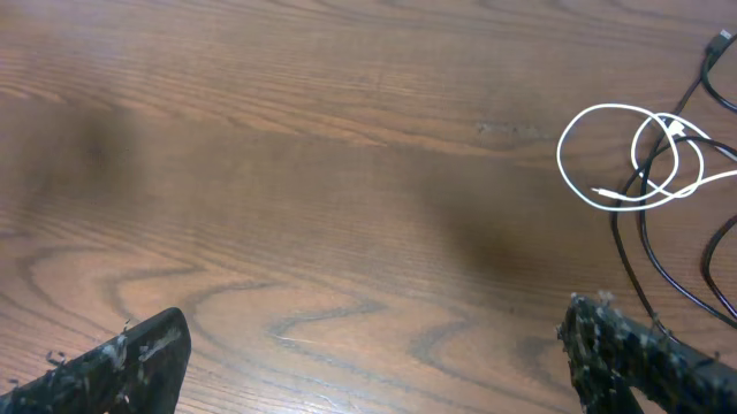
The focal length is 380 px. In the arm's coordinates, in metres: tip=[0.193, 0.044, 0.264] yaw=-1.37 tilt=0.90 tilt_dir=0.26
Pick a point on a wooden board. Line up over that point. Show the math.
Wooden board: at (280, 173)
Spot straight below the gripper: (388, 378)
Offset right in the image: about -0.121 m
Offset up in the image: about 0.217 m
Image right, in the arm's axes = (cos(yaw), sin(yaw)) = (cos(-1.37), sin(-1.37)) = (0.199, -0.980)
Image up, in the arm's axes = (-sin(yaw), cos(yaw)) = (0.980, 0.199)
Move = offset right * image right + offset up * image up = -0.121 * (0.199, -0.980) + 0.217 * (0.980, 0.199) = (0.189, 0.162) m
Goal = tip + move = (0.193, 0.044) + (0.189, 0.162) = (0.382, 0.206) m
Length of the move = sqrt(0.189^2 + 0.162^2) = 0.249 m
Lined up already (within 0.02 m)? 0.249 >= 0.02, so no
